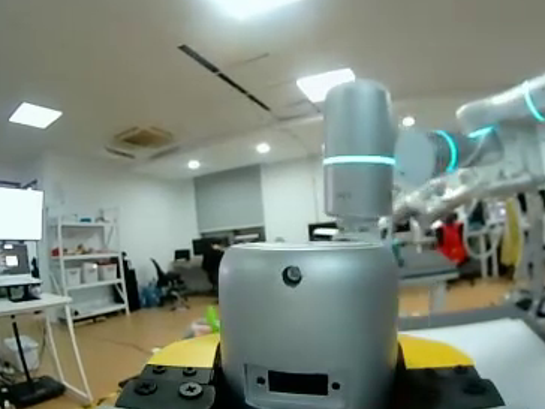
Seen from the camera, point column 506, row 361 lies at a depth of 14.4 inches.
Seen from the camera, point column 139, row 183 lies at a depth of 212.2 inches.
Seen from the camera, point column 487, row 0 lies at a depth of 66.9 inches.
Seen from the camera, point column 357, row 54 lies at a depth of 106.6 inches.
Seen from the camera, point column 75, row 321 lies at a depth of 146.4 inches.
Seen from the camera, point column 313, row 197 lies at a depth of 206.8 inches.
